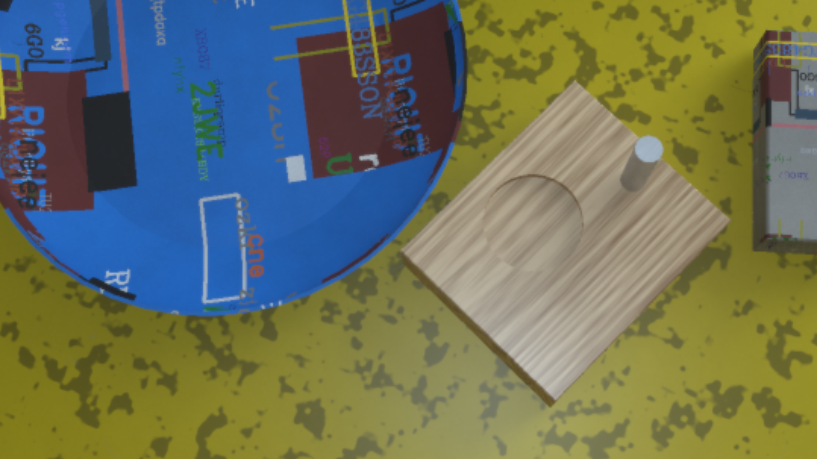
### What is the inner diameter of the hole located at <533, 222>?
approx. 3.7cm

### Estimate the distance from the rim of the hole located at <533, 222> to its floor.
approx. 0.3cm

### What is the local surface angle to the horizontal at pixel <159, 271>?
approx. 26°

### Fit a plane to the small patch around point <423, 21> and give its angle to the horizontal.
approx. 28°

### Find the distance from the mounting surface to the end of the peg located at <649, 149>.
approx. 3.5cm

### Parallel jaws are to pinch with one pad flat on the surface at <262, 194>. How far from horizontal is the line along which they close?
approx. 90°

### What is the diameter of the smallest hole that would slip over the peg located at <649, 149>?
approx. 0.9cm

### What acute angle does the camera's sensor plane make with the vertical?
approx. 75°

